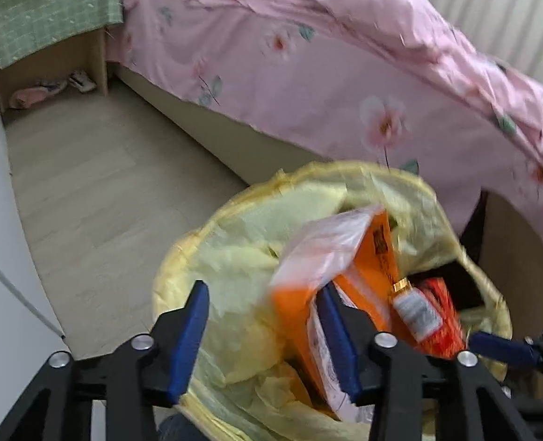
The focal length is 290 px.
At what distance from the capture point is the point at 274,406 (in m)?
0.120

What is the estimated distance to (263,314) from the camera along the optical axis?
14.9cm

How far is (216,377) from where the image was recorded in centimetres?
12.5

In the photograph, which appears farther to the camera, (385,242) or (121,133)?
(121,133)

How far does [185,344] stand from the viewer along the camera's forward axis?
0.078 meters

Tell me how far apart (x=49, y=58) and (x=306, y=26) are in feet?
4.523

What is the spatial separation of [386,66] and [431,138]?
0.506 ft

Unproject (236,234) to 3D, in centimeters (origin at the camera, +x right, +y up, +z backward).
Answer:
(-2.2, -0.9, -18.6)

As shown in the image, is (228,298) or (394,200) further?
(394,200)

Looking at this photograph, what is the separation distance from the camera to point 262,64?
24.77 inches

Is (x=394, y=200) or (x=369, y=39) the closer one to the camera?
(x=394, y=200)

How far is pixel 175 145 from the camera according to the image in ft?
3.291

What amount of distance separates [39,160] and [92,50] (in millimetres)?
671

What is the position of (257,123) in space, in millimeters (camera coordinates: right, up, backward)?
(-34, 255, -725)

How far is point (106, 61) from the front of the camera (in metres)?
1.122

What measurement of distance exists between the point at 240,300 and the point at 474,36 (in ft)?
7.644

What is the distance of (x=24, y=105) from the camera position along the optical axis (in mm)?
985

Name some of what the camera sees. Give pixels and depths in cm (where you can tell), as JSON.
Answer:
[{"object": "pink floral quilt", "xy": [334, 61], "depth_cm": 50.7}, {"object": "yellow bag", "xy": [245, 248], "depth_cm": 17.8}, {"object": "green checked cloth", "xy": [49, 9]}, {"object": "red snack wrapper", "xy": [442, 318], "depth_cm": 16.1}]
